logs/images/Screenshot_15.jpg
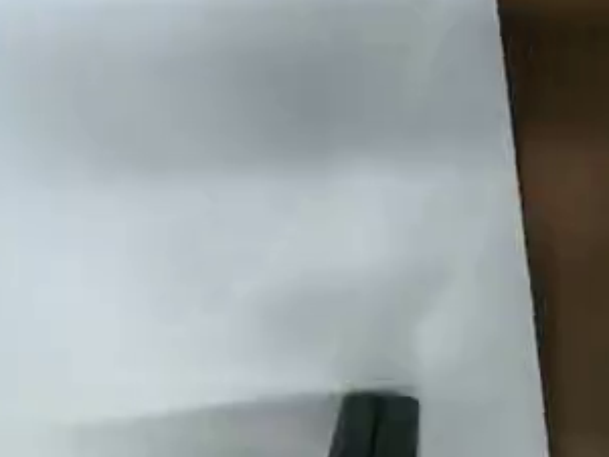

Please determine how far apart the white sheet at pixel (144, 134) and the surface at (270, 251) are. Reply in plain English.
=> The distance is about 3.2 cm.
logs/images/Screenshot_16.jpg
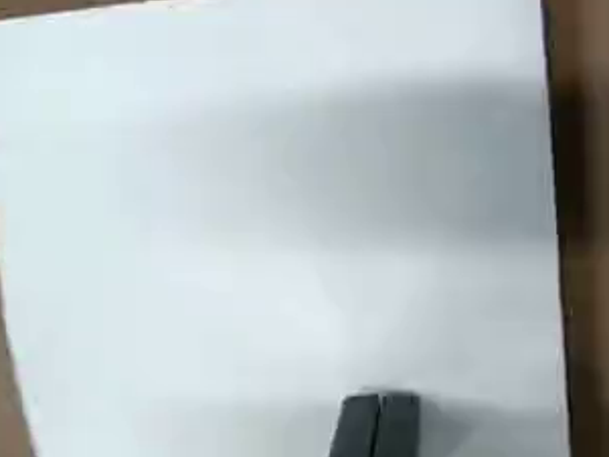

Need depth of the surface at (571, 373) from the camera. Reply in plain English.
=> Around 14.3 cm.
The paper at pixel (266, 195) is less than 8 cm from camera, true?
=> No.
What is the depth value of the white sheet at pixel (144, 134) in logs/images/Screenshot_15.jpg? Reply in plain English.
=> Around 15.0 cm.
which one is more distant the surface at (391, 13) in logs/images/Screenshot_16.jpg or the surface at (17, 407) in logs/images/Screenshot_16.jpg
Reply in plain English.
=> The surface at (17, 407) in logs/images/Screenshot_16.jpg, I'd say.
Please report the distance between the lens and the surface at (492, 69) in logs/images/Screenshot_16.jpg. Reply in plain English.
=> Around 13.7 cm.
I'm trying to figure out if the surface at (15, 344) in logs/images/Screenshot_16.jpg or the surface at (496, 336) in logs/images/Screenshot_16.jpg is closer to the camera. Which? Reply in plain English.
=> It's the surface at (496, 336) in logs/images/Screenshot_16.jpg.
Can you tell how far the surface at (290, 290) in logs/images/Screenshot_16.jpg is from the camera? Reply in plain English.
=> I'd estimate 17.3 cm.
